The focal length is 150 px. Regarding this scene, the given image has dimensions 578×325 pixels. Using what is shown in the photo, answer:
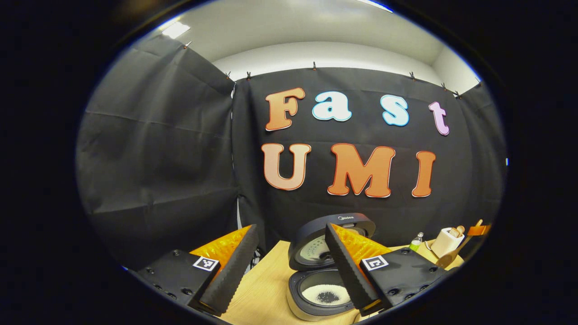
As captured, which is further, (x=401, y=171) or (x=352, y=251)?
(x=401, y=171)

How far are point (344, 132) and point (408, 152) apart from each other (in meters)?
0.418

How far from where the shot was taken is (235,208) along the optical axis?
1020mm

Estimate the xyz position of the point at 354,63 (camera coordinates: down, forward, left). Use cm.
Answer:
(-87.8, 75.2, -50.0)

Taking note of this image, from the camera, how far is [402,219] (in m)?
0.615

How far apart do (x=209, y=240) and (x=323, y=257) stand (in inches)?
29.48

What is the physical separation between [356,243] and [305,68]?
1185 mm

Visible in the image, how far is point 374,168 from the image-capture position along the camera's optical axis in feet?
2.296

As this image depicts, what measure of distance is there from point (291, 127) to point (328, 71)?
55.6 centimetres

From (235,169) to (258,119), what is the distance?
453mm

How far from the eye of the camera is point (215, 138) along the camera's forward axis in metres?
0.869

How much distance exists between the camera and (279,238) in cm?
97.9

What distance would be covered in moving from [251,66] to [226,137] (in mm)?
815

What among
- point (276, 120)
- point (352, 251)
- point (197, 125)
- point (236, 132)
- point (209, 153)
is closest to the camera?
point (352, 251)

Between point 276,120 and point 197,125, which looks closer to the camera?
point 197,125

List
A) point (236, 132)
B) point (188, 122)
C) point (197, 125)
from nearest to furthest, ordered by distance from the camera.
point (188, 122), point (197, 125), point (236, 132)

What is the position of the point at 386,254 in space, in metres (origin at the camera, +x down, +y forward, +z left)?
(0.072, 0.065, -0.069)

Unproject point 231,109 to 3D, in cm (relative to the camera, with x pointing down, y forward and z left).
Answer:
(-51.7, 103.2, 47.0)

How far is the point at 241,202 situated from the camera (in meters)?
1.052

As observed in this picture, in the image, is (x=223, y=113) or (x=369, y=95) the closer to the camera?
(x=369, y=95)

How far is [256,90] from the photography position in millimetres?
998

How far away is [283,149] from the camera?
91.4 cm

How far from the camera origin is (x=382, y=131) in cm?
68.7
